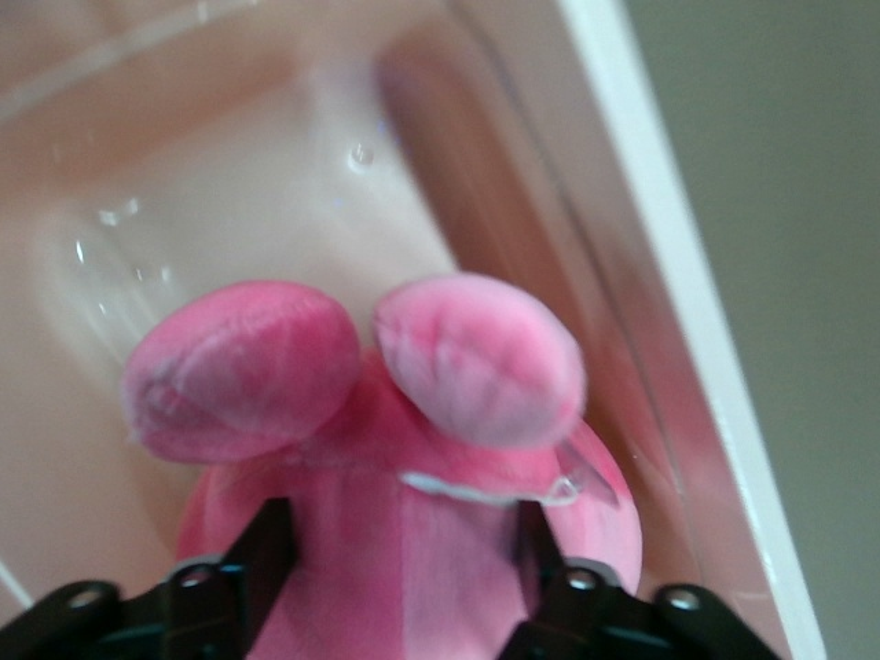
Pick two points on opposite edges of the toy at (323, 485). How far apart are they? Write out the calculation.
Actual size ≈ 13.2 cm
Endpoints: (181, 536), (585, 392)
Size in the image = √((585 - 181)² + (536 - 392)²) = 429 px
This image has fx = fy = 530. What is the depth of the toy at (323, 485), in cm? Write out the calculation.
Depth = focal length × actual size / size in the image = 530 × 13.2 / 429 = 16.3 cm
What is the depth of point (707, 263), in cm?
28.9
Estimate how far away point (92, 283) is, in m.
0.237
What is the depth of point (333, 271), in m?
0.255
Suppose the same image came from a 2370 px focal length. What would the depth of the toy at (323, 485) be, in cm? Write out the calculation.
Depth = focal length × actual size / size in the image = 2370 × 13.2 / 429 = 72.9 cm
